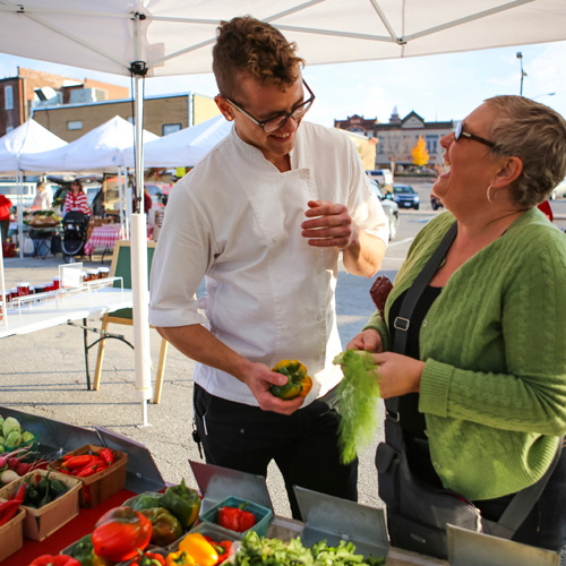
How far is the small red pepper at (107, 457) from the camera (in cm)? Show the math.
Edges: (101, 448), (111, 463)
Actual size ≈ 7.0 cm
Size in pixels = √((111 - 101)² + (463 - 448)²) = 18 px
Focal length ≈ 530 px
Depth = focal length · actual size / size in pixels = 530 · 7.0 / 18 = 206.1 cm
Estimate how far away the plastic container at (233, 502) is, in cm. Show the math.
Edges: (201, 514), (267, 530)
Actual size ≈ 21.2 cm
Size in pixels = √((267 - 201)² + (530 - 514)²) = 68 px
Depth = focal length · actual size / size in pixels = 530 · 21.2 / 68 = 165.2 cm
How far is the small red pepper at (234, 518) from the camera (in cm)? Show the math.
Edges: (217, 516), (255, 522)
Actual size ≈ 11.8 cm
Size in pixels = √((255 - 217)² + (522 - 516)²) = 38 px
Depth = focal length · actual size / size in pixels = 530 · 11.8 / 38 = 164.6 cm
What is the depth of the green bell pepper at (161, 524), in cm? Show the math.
Edges: (154, 507), (166, 546)
Actual size ≈ 12.3 cm
Size in pixels = √((166 - 154)² + (546 - 507)²) = 41 px
Depth = focal length · actual size / size in pixels = 530 · 12.3 / 41 = 159.0 cm
